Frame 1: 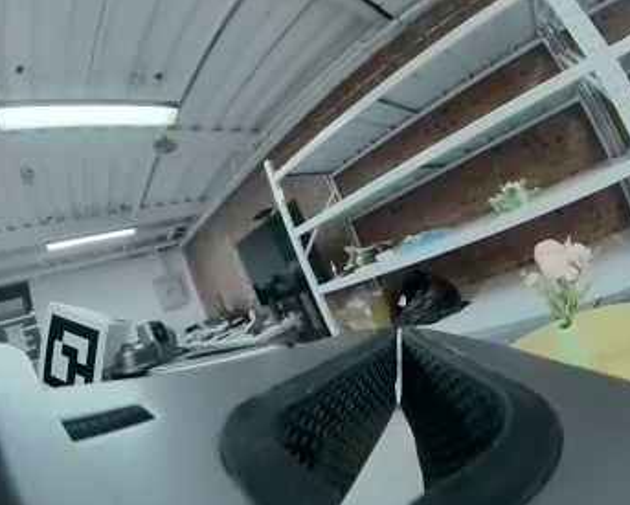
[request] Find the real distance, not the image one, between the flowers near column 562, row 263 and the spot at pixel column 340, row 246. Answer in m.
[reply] 2.17 m
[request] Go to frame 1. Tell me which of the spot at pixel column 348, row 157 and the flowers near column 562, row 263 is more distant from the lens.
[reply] the spot at pixel column 348, row 157
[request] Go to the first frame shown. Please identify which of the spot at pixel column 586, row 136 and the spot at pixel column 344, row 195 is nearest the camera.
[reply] the spot at pixel column 586, row 136
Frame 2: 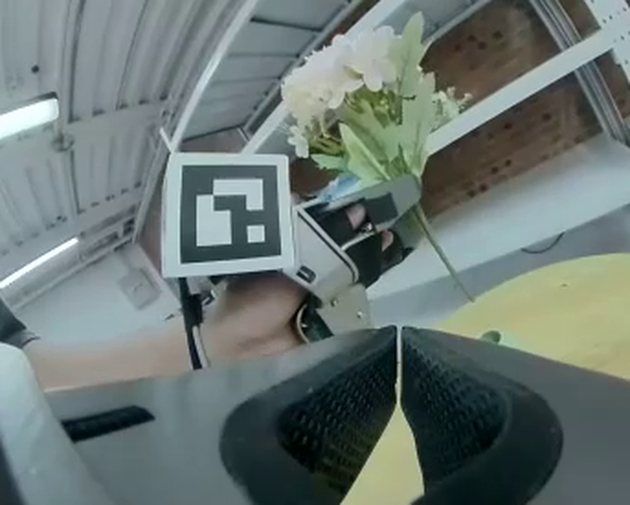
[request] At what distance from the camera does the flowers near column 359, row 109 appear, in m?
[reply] 0.20 m
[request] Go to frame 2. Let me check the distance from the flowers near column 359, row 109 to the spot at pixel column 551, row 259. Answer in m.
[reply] 1.38 m
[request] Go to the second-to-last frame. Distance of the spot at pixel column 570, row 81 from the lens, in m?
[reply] 0.60 m
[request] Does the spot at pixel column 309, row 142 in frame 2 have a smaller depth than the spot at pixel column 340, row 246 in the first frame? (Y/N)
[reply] Y
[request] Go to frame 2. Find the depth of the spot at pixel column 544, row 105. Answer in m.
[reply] 0.87 m
